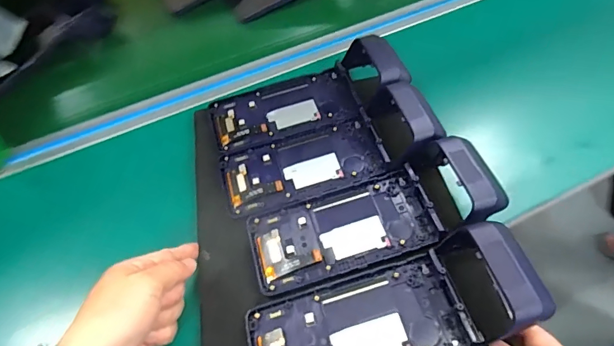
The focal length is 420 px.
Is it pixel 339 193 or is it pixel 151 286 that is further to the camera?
pixel 339 193

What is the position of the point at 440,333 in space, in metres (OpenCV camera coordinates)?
(0.103, 0.122, 0.327)

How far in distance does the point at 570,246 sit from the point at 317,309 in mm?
1057

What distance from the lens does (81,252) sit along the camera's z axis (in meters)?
0.56

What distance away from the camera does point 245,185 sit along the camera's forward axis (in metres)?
0.43

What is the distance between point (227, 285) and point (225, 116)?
195 millimetres

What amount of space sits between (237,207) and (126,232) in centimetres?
24.4

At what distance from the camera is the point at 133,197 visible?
568 mm

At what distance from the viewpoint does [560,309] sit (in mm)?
1166

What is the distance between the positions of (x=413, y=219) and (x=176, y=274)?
20.7 cm

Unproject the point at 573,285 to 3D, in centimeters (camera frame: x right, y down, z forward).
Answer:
(72.5, 30.2, 114.2)

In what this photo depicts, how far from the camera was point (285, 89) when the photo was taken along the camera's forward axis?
0.50m

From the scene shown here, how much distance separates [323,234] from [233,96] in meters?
0.22

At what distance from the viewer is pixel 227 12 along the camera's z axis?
2.218 ft

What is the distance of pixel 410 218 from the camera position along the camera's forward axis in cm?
38.5

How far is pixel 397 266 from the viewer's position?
1.184ft

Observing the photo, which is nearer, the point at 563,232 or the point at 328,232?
the point at 328,232

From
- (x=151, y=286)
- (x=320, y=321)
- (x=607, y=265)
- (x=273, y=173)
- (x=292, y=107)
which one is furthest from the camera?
(x=607, y=265)

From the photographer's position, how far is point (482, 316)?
35.0 centimetres

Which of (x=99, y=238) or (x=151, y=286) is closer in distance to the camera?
(x=151, y=286)

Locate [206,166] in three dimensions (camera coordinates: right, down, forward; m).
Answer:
(-0.106, -0.008, 0.449)

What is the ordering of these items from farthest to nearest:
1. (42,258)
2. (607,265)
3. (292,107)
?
(607,265), (42,258), (292,107)

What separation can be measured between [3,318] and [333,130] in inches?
18.14
